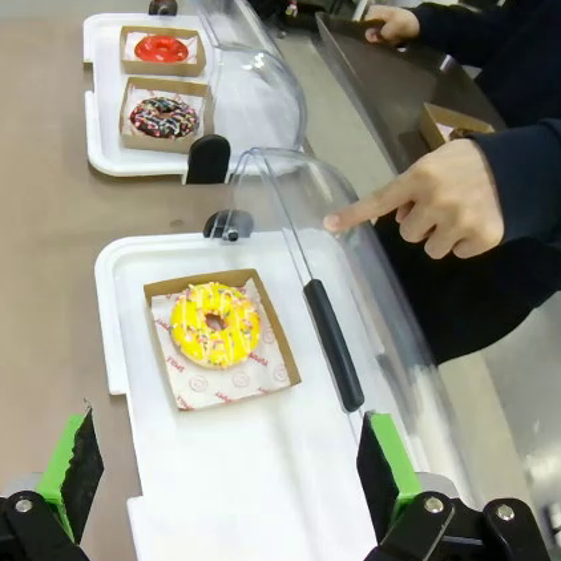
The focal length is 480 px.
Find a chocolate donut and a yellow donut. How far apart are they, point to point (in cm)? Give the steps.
Chocolate donut: pixel (160, 117), depth ≈ 63.0 cm
Yellow donut: pixel (213, 317), depth ≈ 50.4 cm
Difference in the image plane ≈ 27.6 cm
Depth difference = 63.0 - 50.4 = 12.6 cm
Distance = √(difference in the image plane² + depth difference²) = √(27.6² + 12.6²) = 30.3 cm
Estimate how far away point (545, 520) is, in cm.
136.8
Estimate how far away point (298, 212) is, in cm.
38.5
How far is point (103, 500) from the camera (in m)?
0.41
